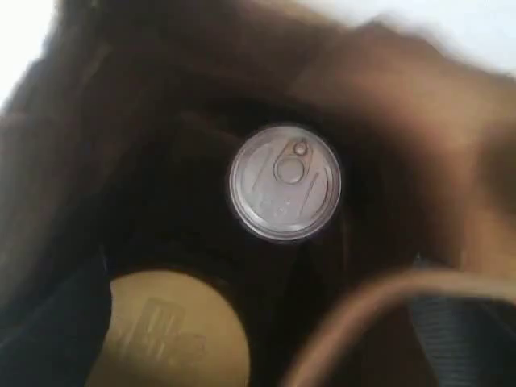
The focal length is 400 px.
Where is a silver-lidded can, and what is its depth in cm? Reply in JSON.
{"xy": [285, 175], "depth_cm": 24.1}
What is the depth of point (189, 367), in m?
0.18
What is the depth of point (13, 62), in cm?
35.1
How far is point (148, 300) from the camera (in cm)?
18.8
